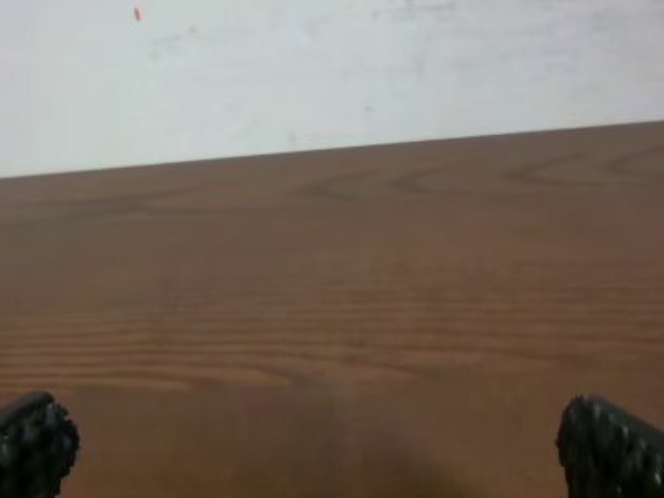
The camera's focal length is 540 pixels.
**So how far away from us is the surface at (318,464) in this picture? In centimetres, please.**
Roughly 27.4 centimetres

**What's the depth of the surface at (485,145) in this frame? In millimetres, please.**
Roughly 578 millimetres

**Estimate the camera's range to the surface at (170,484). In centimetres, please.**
Roughly 27.1 centimetres

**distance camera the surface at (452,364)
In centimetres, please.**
Roughly 32.3 centimetres

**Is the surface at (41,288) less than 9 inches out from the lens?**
No

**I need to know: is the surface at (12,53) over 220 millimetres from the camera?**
Yes

